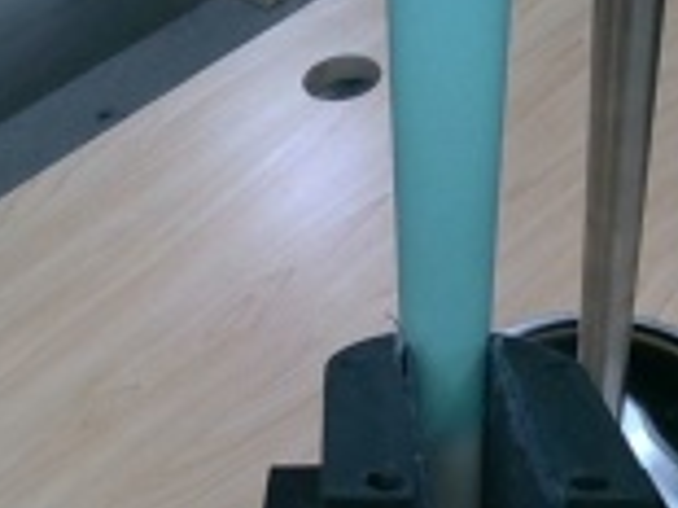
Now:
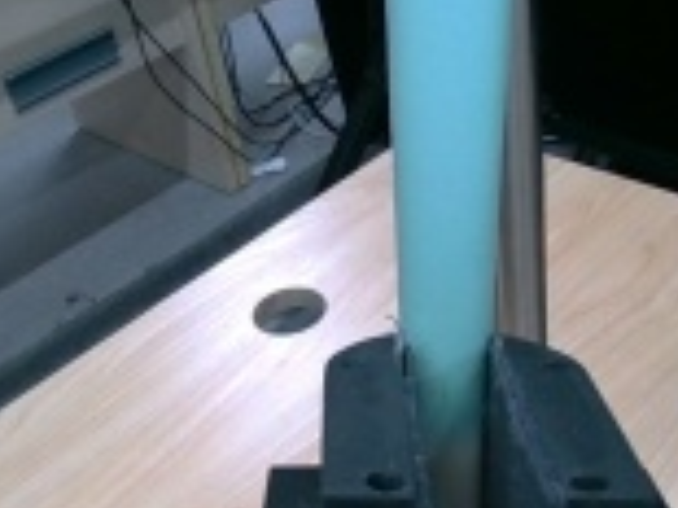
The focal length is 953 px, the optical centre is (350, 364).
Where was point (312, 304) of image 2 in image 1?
[367, 73]
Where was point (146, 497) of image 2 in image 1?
[193, 256]
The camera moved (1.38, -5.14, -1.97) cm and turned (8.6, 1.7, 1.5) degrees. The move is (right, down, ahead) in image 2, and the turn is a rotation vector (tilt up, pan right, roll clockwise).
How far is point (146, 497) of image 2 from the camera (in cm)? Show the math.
Match in image 1: (193, 256)
Lens distortion: small
With the camera's turn undone = (193, 256) rotated by (-8.6, -1.7, -1.5) degrees = (164, 404)
Shift in y = 404 − 497 = -93 px
Pixels from centre = 404 − 364 = 40 px
Depth = (focal length × move down − pixels from centre × move ahead) / shift = (953 × (-5.14) − 40 × (-1.97)) / (-93) = (-4898.42 − (-78.8)) / (-93) = -4819.62 / (-93) = 51.8 cm
